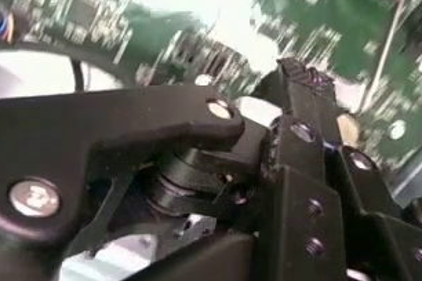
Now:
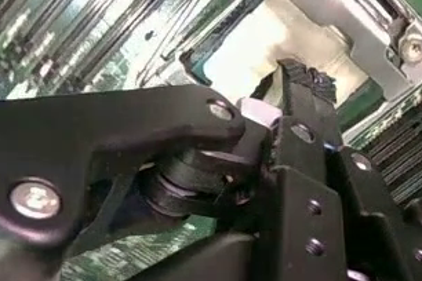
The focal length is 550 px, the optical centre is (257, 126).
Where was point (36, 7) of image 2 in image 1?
out of view
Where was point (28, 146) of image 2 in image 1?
on the gripper
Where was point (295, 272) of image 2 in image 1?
on the gripper
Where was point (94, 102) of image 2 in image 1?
on the gripper
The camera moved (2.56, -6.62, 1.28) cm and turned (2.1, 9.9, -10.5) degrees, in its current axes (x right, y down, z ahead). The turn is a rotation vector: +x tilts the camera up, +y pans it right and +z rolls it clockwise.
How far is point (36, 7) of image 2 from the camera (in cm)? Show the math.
Same point in image 1: out of view, so can't triangulate
Depth by eye: about 17.0 cm
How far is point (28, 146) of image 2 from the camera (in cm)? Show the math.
Same point in image 1: it moves with the camera, so can't triangulate
Depth by eye: about 7.5 cm
